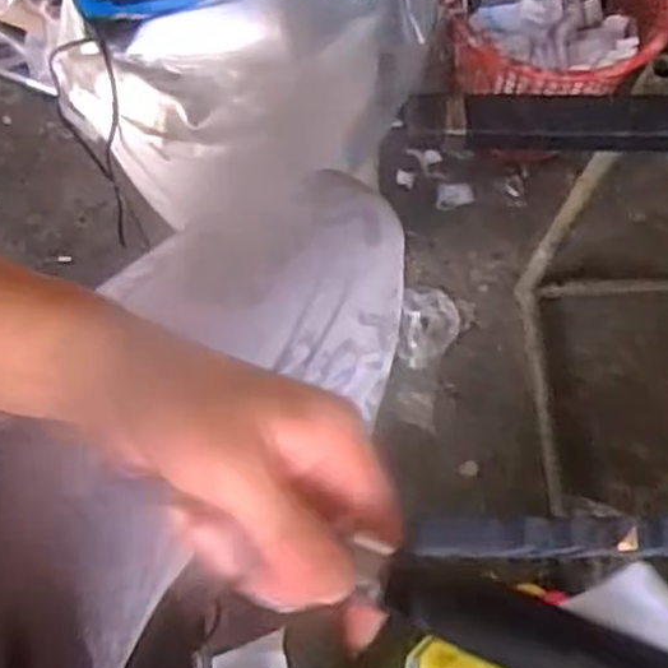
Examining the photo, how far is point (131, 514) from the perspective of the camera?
1.722 ft

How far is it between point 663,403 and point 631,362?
0.212 feet

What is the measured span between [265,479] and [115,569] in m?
0.26

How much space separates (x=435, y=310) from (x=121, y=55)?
0.53m

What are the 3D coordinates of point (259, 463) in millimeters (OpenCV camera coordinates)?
(-25, 43, 300)

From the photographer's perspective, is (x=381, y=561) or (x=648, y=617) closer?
(x=648, y=617)

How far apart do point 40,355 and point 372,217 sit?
297 mm

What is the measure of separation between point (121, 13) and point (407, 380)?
1.873ft

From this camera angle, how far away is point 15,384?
0.35 m

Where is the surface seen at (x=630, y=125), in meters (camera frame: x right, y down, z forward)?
(0.228, -0.162, 0.708)

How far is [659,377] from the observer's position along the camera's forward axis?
1.19m

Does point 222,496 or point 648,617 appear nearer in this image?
point 648,617

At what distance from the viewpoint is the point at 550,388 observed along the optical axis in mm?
1195

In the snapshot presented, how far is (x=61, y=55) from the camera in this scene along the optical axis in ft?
2.93

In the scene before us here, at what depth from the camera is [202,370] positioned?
0.32 m

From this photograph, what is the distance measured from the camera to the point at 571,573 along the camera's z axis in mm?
984

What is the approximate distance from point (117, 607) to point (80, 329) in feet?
0.81

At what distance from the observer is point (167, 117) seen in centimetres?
83.4

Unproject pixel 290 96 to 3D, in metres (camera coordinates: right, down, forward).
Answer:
(-0.042, -0.222, 0.841)

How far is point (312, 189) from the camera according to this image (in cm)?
58.5
